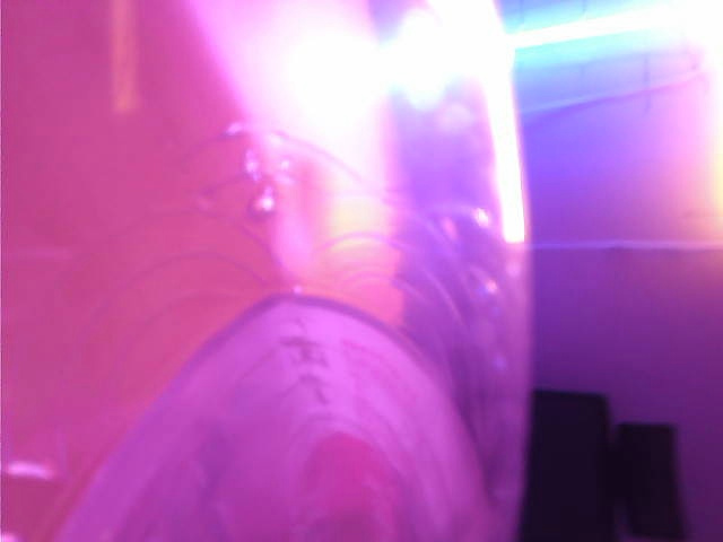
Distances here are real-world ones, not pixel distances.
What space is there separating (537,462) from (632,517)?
0.965ft

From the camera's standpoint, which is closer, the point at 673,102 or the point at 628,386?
the point at 673,102

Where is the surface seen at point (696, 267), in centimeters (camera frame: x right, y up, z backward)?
(94.0, 0.7, -147.9)

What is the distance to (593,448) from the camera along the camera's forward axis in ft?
4.70

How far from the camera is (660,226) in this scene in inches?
58.57

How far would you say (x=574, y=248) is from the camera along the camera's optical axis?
1.57 m

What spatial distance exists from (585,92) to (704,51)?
0.989 ft

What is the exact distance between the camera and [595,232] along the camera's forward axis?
1545mm

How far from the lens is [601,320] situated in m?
1.59

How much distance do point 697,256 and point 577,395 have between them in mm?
523

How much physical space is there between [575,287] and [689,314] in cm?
31.8

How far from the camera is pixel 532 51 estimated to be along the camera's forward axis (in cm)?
148.9

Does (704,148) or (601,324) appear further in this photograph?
(601,324)

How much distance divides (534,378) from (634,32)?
3.475ft

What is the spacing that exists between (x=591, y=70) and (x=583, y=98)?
76mm

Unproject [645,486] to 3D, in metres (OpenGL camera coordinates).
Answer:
(0.772, -0.603, -1.435)

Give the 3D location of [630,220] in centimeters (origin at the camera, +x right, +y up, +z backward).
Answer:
(76.8, 14.2, -150.9)

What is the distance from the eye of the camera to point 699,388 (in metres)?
1.52

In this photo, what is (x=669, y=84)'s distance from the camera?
140.2 centimetres

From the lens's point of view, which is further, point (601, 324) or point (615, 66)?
point (601, 324)

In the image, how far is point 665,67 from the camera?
4.579 ft
